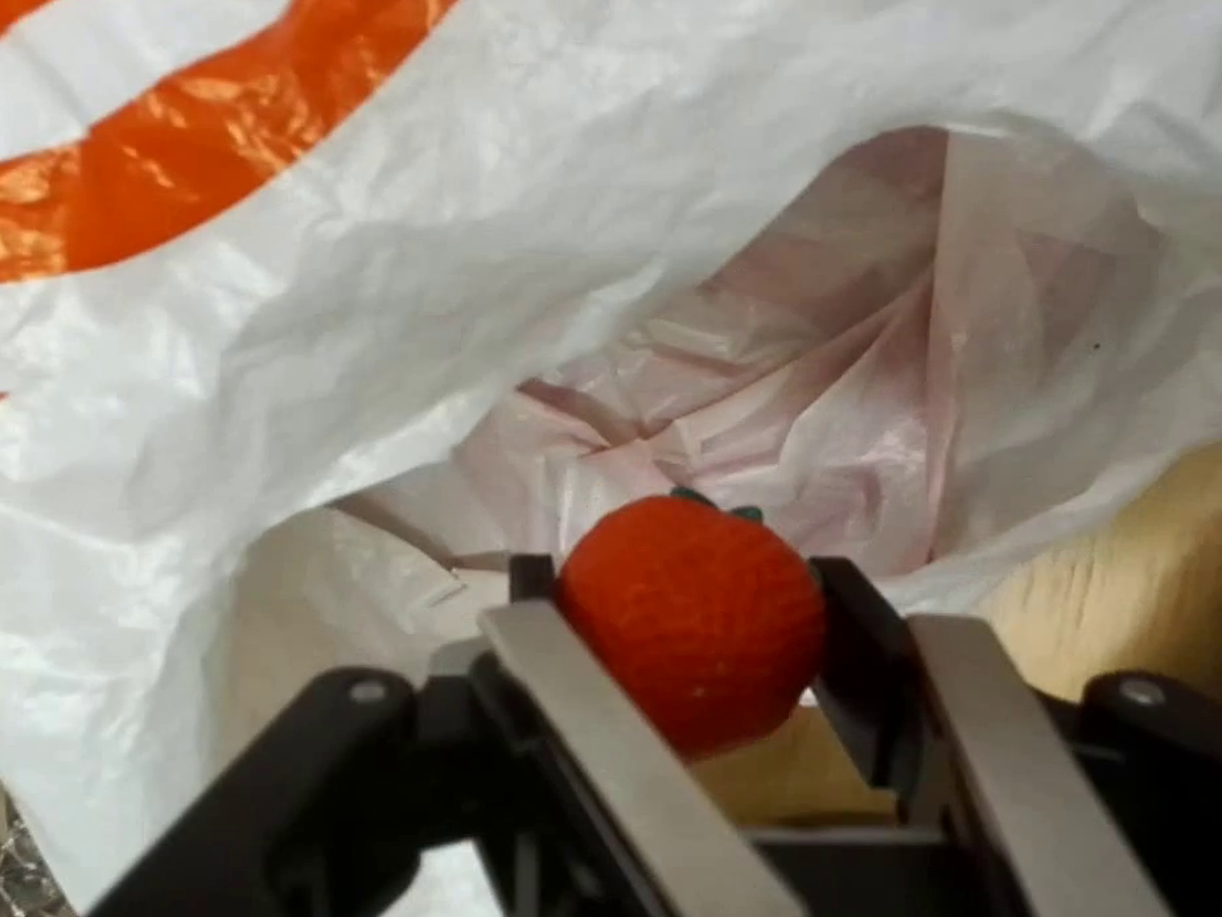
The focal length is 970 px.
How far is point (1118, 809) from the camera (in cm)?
10.9
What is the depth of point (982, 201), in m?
0.247
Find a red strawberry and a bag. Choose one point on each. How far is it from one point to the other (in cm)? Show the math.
Red strawberry: pixel (695, 634), depth ≈ 13.5 cm
Bag: pixel (794, 435), depth ≈ 26.5 cm
Gap in the image plane ≈ 6.2 cm
Depth gap = 26.5 - 13.5 = 13.0 cm
Distance = √(gap in the image plane² + depth gap²) = √(6.2² + 13.0²) = 14.4 cm
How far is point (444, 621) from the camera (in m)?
0.303
